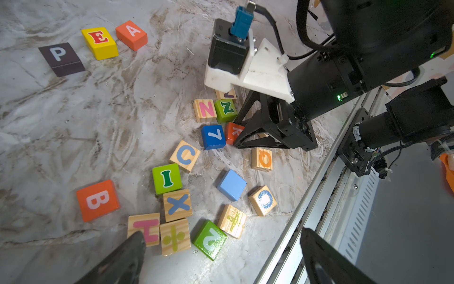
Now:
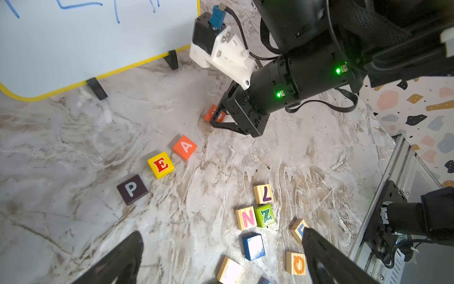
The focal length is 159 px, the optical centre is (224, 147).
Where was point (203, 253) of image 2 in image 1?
[153, 137]
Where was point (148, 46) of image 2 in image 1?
out of view
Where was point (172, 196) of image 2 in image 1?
[115, 79]
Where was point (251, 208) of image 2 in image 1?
[210, 100]
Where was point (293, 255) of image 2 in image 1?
[258, 149]
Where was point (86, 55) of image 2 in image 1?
out of view
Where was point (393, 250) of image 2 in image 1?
[366, 164]
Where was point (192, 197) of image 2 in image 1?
[141, 84]
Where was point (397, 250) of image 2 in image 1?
[372, 167]
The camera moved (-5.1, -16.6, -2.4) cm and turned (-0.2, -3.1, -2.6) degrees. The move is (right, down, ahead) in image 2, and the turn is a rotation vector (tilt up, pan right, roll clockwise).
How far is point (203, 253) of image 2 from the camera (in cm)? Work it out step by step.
Match in image 1: (153, 137)
Lens distortion: small, but non-square pixels can throw off triangulation
Depth ≈ 24.0 cm
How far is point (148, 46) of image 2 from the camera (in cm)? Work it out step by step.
Match in image 1: out of view, so can't triangulate
Depth ≈ 27.0 cm
